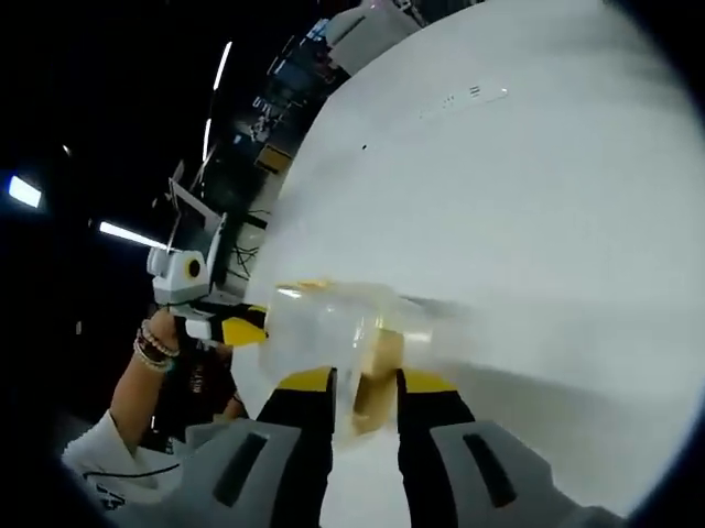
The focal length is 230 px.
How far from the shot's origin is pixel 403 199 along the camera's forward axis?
0.818 feet

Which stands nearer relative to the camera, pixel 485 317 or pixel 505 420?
pixel 505 420

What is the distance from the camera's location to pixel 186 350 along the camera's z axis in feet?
0.746

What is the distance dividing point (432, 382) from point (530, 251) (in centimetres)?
11.2

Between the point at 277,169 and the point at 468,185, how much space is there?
5.377 m

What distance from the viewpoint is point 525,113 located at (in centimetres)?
14.7

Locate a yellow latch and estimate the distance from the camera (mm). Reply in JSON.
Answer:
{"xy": [375, 402], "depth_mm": 110}

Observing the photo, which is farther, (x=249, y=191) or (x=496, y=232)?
(x=249, y=191)

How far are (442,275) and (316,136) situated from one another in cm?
69.4

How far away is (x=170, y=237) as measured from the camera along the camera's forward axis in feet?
13.127

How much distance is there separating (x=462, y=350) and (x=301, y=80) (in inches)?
211.42

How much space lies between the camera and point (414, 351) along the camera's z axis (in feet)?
0.592

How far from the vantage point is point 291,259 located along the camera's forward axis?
455 millimetres

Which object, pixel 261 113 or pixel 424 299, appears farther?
pixel 261 113

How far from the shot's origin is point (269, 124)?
4197 mm

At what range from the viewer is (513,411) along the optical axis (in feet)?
0.337

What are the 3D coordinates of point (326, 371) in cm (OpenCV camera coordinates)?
(-1.7, 5.1, 10.6)

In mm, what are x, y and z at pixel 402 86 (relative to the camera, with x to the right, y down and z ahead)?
(81, -362, 355)
